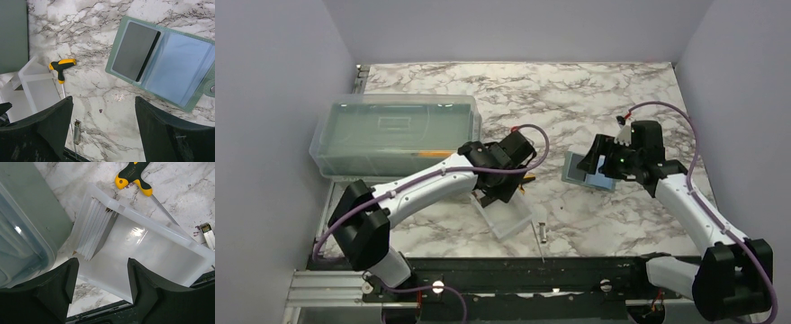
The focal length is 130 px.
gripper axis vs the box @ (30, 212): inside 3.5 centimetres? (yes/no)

no

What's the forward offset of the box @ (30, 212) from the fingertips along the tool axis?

3.3 centimetres

